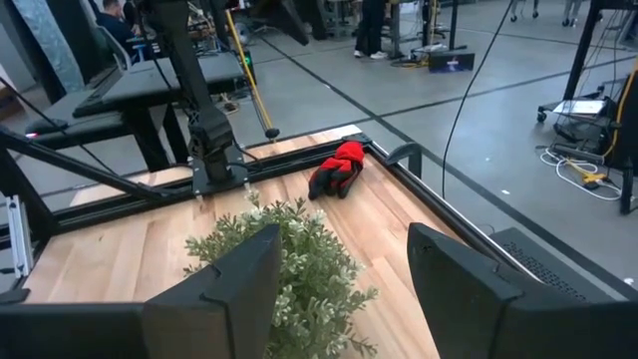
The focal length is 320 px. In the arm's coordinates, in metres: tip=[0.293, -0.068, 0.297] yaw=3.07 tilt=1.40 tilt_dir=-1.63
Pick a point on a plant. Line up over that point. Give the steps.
Plant: at (320, 299)
Spot straight below the gripper: below the picture
Gap right in the picture ≈ -0.023 m
Gap up in the picture ≈ 0.100 m
Picture right, in the arm's axes = (cos(yaw), sin(yaw)) = (cos(3.07), sin(3.07)) = (-0.997, 0.072)
Picture up, in the arm's axes = (-sin(yaw), cos(yaw)) = (-0.072, -0.997)
Move = gap right × picture right + gap up × picture up = -0.023 × (-0.997, 0.072) + 0.100 × (-0.072, -0.997) = (0.016, -0.101) m
Goal = tip + move = (0.293, -0.068) + (0.016, -0.101) = (0.309, -0.169) m
Distance to move = √(0.016² + (-0.101)²) = 0.102 m
Lined up already (within 0.02 m)? 0.102 ≥ 0.02, so no
